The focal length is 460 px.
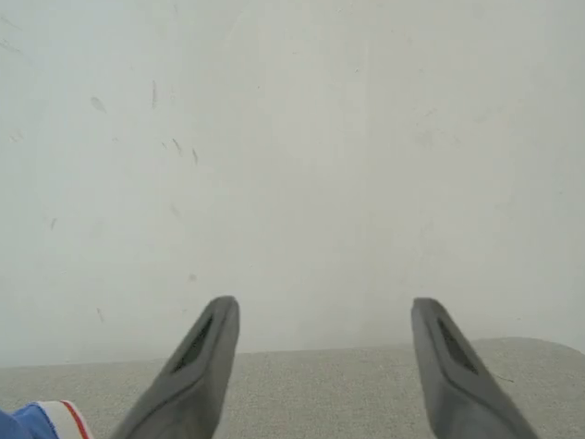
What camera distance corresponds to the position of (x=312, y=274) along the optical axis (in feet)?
1.90

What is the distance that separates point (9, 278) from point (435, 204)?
1.768ft

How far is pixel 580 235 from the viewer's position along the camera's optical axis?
0.56m

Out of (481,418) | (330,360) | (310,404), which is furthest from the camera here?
(330,360)

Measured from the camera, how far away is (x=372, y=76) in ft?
1.72

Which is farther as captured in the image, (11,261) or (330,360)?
(11,261)

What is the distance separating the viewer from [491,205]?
21.76 inches

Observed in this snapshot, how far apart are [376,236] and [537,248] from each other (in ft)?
0.69

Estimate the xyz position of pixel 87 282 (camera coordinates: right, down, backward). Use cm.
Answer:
(-25.8, 8.0, -59.0)

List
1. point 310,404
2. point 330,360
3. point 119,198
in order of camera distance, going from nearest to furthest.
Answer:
point 310,404, point 330,360, point 119,198

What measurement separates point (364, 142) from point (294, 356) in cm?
25.6

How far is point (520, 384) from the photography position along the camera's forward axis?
39.7 centimetres

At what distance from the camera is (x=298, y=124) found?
53.7 cm

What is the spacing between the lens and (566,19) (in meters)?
0.50

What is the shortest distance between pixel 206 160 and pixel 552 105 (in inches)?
15.85

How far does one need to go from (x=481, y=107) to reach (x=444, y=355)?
502 millimetres

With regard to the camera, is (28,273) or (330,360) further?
(28,273)

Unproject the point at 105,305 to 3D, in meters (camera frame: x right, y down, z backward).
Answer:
(-0.240, 0.111, -0.597)

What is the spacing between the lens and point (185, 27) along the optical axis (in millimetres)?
517

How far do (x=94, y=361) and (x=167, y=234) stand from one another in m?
0.21

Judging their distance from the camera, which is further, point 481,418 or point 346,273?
point 346,273

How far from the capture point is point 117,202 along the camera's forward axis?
564 mm

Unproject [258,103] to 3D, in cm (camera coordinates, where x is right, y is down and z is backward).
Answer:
(-3.7, -12.7, -53.3)
